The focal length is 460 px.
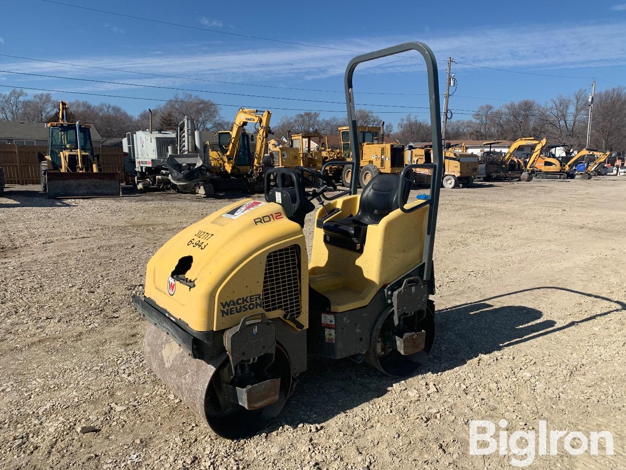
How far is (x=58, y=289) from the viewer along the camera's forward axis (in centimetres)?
568

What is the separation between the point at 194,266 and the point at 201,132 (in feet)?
53.7

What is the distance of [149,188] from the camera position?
781 inches

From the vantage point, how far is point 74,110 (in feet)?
194

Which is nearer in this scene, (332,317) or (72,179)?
(332,317)

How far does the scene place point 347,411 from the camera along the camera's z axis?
324 cm

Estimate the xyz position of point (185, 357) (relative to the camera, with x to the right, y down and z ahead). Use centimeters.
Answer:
(-84, 80, 301)

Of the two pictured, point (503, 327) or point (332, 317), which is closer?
point (332, 317)

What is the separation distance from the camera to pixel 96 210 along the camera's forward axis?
12.8 m

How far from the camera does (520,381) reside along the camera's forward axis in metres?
3.68

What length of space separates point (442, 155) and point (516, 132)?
82610mm

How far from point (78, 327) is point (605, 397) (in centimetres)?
472

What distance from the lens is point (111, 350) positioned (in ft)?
13.4

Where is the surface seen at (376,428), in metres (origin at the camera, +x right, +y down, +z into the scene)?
(0.43, 1.29, 3.05)

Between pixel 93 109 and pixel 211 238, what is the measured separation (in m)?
74.4

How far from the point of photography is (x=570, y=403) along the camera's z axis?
3.38 meters

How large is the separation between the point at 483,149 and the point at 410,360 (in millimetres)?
46364

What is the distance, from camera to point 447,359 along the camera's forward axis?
4.06m

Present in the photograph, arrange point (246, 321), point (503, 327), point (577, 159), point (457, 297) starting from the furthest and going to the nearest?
point (577, 159)
point (457, 297)
point (503, 327)
point (246, 321)

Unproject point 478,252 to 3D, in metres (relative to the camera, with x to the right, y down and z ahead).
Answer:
(2.97, 0.32, 8.18)

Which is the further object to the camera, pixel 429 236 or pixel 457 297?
pixel 457 297

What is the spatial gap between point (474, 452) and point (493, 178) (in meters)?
29.7

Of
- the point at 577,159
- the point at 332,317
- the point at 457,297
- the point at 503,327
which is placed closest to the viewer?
the point at 332,317
